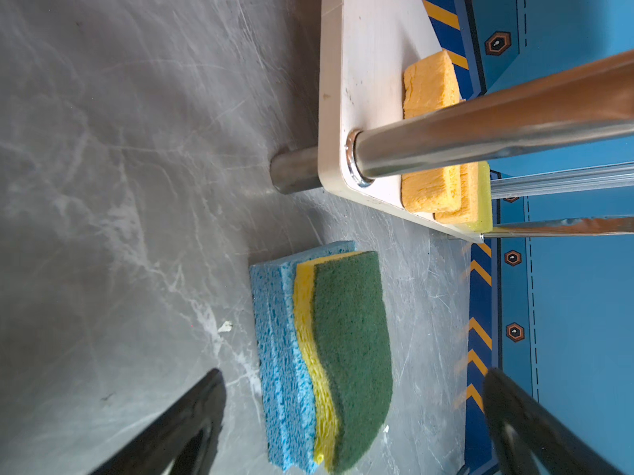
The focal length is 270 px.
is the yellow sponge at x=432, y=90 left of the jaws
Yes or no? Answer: no
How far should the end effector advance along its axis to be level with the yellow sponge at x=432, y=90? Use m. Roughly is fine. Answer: about 0.15 meters
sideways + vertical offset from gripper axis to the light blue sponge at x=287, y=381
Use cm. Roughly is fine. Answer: left: 4 centimeters; down: 6 centimeters
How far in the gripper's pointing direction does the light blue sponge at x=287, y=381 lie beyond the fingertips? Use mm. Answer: about 43 millimeters
